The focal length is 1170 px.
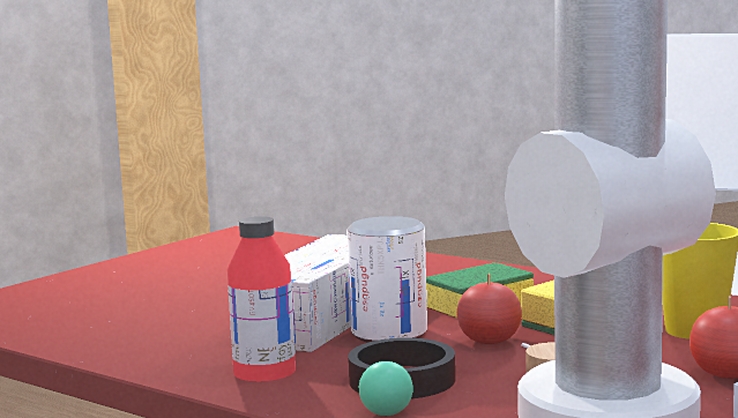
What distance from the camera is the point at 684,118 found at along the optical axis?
2.21 meters

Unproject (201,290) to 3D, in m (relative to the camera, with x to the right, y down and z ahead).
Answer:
(-0.189, 0.092, 1.331)

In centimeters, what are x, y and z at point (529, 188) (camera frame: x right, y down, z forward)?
(11.6, -1.5, 84.5)

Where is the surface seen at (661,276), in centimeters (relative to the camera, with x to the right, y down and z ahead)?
(21.2, 4.9, 84.8)

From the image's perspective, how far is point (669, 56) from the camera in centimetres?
220.4

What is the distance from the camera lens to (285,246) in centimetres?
153.3

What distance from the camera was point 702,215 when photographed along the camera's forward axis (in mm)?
844

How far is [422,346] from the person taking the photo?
1.04 m

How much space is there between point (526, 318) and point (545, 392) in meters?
0.28

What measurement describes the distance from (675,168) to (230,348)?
0.48 metres

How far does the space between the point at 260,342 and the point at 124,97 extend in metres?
1.97

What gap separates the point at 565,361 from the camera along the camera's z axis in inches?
34.00

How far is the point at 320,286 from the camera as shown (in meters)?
1.10

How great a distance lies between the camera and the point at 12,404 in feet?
9.26

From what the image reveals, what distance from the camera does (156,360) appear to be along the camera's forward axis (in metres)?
1.09
